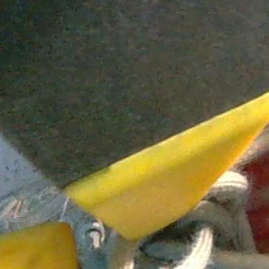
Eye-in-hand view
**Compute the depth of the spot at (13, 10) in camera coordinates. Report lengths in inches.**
~2.1 inches

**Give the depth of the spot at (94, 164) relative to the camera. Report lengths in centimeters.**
~6.7 centimeters

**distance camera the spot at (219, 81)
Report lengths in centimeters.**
~6.9 centimeters

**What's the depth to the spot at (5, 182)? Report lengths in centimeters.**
~25.9 centimeters

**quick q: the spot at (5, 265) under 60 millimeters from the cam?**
no

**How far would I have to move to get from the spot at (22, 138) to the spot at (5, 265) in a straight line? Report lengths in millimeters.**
~28 millimeters

